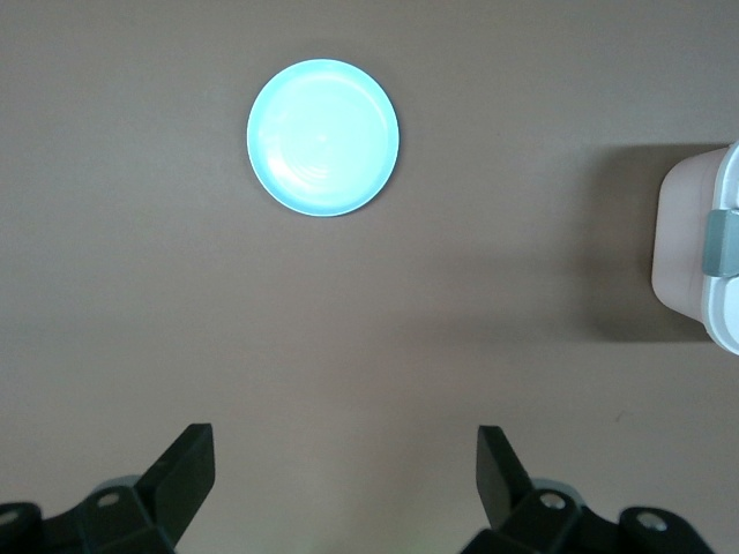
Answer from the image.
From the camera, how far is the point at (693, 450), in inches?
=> It's about 24.6 inches away.
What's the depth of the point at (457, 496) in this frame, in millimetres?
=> Close to 638 millimetres.
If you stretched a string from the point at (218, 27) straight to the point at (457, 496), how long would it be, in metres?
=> Close to 0.699 metres.
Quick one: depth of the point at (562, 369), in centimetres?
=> Roughly 60.7 centimetres from the viewpoint.
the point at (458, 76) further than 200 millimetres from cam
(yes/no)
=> yes
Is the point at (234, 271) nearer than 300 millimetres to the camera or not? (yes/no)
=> no
